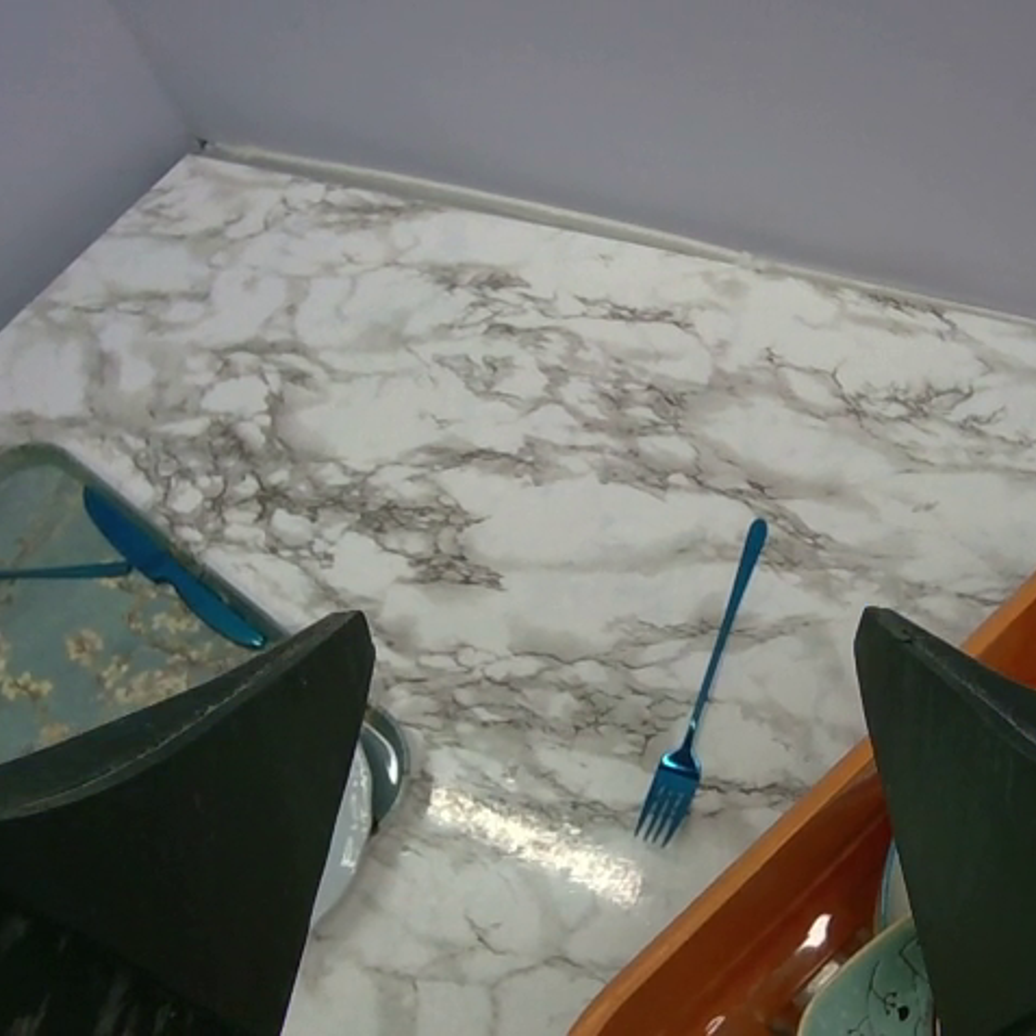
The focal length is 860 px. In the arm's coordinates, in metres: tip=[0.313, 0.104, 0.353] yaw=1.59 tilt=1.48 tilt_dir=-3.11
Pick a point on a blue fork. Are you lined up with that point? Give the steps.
Blue fork: pixel (674, 785)
Where the gripper would land if lowered vertically: (699, 939)
Error right in the picture ≈ -0.011 m
Error up in the picture ≈ 0.077 m
Picture right, in the arm's axes = (cos(yaw), sin(yaw)) = (cos(1.59), sin(1.59)) = (-0.019, 1.000)
Picture up, in the arm's axes = (-sin(yaw), cos(yaw)) = (-1.000, -0.019)
Move = error right * picture right + error up * picture up = -0.011 * (-0.019, 1.000) + 0.077 * (-1.000, -0.019) = (-0.077, -0.012) m
Goal = tip + move = (0.313, 0.104) + (-0.077, -0.012) = (0.236, 0.092) m
Distance to move = sqrt((-0.077)^2 + (-0.012)^2) = 0.078 m
Lined up (within 0.02 m)? 0.078 >= 0.02, so no
